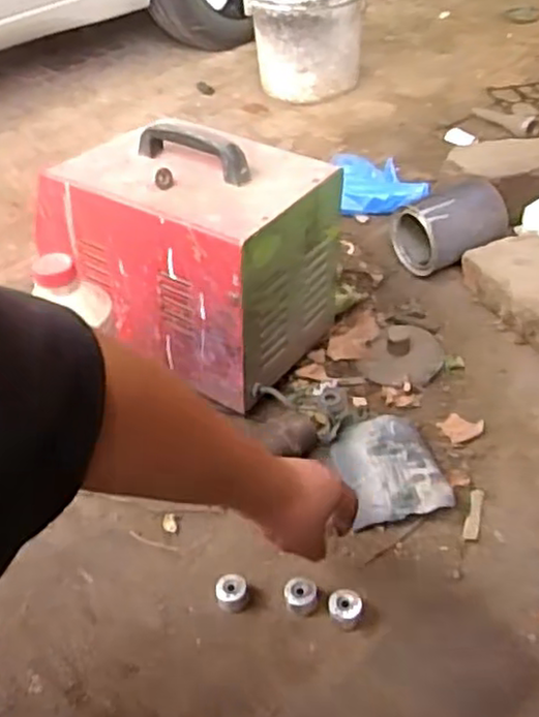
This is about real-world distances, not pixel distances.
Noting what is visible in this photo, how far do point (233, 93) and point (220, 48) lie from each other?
31.3 centimetres

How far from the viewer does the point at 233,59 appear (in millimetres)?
1833

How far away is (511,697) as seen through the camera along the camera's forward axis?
61.8cm

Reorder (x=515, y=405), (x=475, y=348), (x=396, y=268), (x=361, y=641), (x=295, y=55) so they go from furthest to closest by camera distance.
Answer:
(x=295, y=55)
(x=396, y=268)
(x=475, y=348)
(x=515, y=405)
(x=361, y=641)

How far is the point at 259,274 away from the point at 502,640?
42.2cm

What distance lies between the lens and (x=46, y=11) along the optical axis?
151.1 cm

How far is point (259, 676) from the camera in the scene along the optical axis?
65.2 centimetres

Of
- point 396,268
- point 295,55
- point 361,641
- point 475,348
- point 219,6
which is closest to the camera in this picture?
point 361,641

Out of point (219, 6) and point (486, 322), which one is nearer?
point (486, 322)

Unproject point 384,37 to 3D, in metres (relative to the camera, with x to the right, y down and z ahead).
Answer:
(0.294, -0.824, 1.829)

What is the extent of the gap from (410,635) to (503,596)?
0.106 meters

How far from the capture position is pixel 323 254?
886 millimetres

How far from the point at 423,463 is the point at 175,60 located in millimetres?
1506

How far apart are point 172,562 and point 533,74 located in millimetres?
1296

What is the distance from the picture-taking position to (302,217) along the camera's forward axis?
2.610ft

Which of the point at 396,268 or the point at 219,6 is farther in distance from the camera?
the point at 219,6

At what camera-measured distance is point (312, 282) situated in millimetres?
894

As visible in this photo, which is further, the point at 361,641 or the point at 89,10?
the point at 89,10

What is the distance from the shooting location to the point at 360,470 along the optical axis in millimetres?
803

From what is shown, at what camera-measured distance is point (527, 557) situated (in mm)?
723

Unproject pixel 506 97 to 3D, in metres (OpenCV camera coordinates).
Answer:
(0.483, -0.533, 1.464)

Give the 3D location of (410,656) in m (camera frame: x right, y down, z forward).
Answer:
(0.121, 0.257, 0.643)

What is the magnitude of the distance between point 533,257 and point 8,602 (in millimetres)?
746
